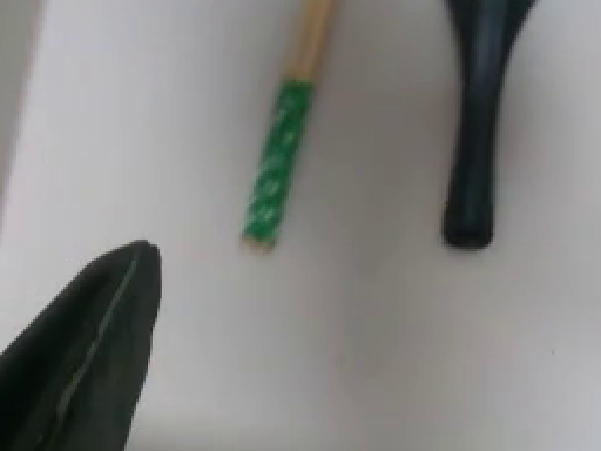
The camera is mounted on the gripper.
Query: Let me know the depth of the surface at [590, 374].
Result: approx. 12.4 in
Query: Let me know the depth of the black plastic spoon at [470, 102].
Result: approx. 13.0 in
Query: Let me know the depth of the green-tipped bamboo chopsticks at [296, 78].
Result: approx. 13.6 in
